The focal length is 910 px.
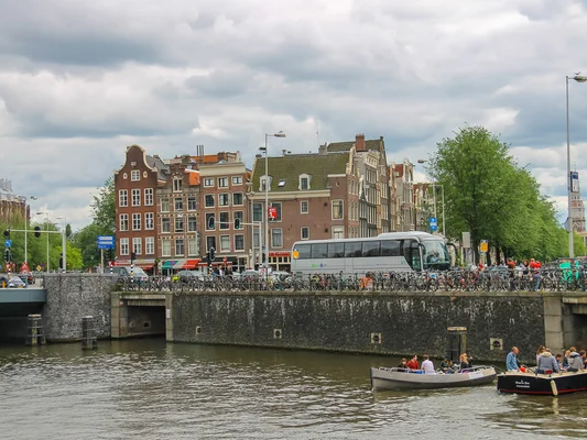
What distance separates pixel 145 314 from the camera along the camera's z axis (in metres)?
69.8

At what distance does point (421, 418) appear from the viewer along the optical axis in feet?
109

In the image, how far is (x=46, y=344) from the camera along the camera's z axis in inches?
2538

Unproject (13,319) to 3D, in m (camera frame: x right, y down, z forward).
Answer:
(-21.94, 7.82, 71.30)

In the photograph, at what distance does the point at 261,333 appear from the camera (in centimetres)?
5827

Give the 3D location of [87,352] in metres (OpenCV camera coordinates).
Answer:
(-13.43, 8.66, 59.26)

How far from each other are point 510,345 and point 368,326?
9388 millimetres

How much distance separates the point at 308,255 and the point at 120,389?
29.2m

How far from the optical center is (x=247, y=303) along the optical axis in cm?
5943

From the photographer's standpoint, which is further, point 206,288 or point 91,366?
point 206,288

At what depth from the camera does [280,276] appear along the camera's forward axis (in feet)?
212

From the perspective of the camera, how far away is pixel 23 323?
70.9 m

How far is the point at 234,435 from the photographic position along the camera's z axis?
31330mm

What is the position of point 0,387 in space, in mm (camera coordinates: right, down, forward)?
(-14153, 8115, 43926)

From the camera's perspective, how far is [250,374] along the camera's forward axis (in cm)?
4642

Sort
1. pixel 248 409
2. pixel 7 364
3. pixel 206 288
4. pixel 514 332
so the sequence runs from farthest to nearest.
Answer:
pixel 206 288
pixel 7 364
pixel 514 332
pixel 248 409

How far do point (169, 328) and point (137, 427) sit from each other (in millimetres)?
30989

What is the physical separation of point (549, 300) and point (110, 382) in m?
21.8

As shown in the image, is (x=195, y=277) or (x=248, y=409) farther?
(x=195, y=277)

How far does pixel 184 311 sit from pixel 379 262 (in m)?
14.2

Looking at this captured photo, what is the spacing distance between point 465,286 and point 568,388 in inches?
499

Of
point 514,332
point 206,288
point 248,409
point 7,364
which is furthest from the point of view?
point 206,288

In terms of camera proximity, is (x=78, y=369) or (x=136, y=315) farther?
(x=136, y=315)
